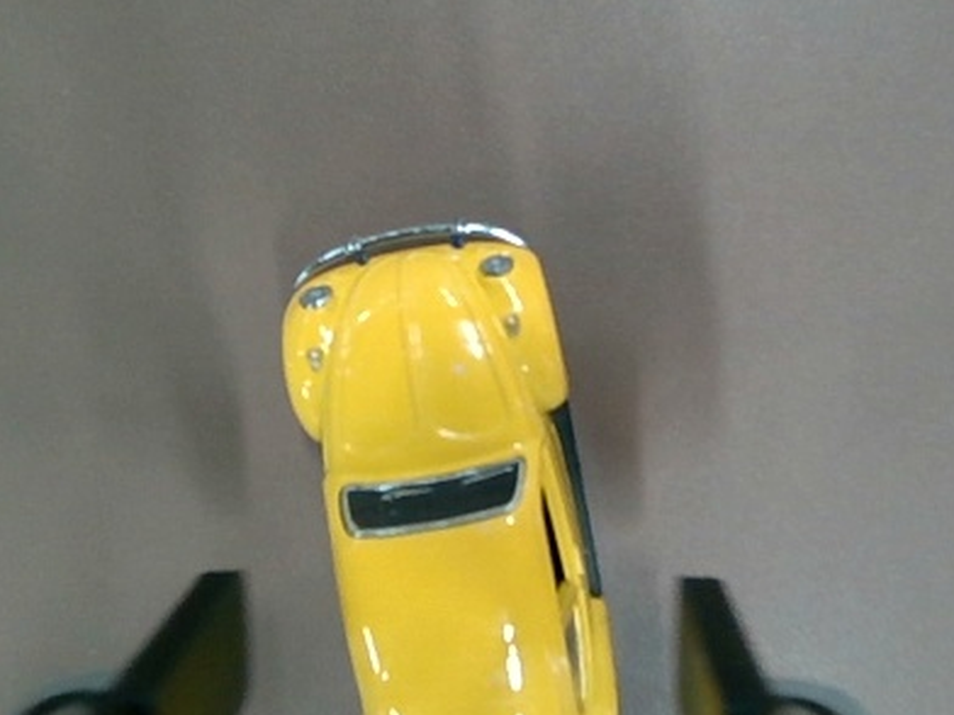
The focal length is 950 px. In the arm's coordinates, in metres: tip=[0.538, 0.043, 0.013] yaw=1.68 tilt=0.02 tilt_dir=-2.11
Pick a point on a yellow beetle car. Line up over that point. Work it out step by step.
Yellow beetle car: pixel (451, 524)
Where the gripper would land: (469, 613)
Gap right in the image: about -0.001 m
Gap up in the image: about 0.022 m
Image right, in the arm's axes = (cos(yaw), sin(yaw)) = (cos(1.68), sin(1.68)) = (-0.109, 0.994)
Image up, in the arm's axes = (-sin(yaw), cos(yaw)) = (-0.994, -0.109)
Move = gap right * image right + gap up * image up = -0.001 * (-0.109, 0.994) + 0.022 * (-0.994, -0.109) = (-0.022, -0.003) m
Target = tip + move = (0.538, 0.043) + (-0.022, -0.003) = (0.516, 0.040) m
Distance to move = sqrt((-0.022)^2 + (-0.003)^2) = 0.022 m
Lined up before moving (within 0.02 m)? 0.022 >= 0.02, so no
